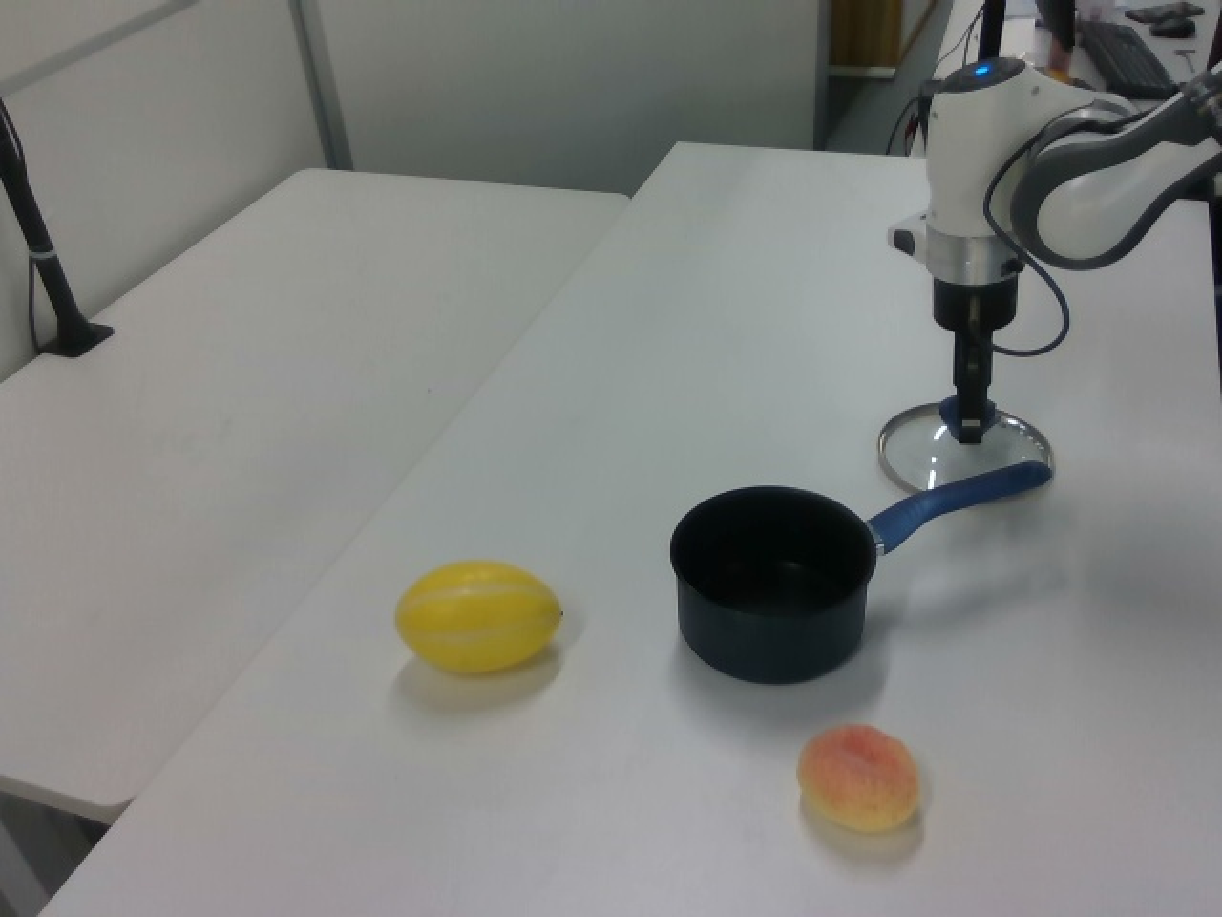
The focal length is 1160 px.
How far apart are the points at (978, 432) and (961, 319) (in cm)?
11.8
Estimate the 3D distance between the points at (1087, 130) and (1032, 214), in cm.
8.1
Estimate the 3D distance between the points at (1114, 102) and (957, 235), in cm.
15.9
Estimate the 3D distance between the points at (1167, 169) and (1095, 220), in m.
0.059
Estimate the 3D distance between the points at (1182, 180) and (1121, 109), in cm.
11.7
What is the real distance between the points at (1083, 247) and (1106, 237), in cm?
1.7
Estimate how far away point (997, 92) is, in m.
0.939
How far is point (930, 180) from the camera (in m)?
1.012
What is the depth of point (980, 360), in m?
1.079
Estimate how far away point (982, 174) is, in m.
0.973
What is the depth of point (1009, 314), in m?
1.065
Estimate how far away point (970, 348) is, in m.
1.080
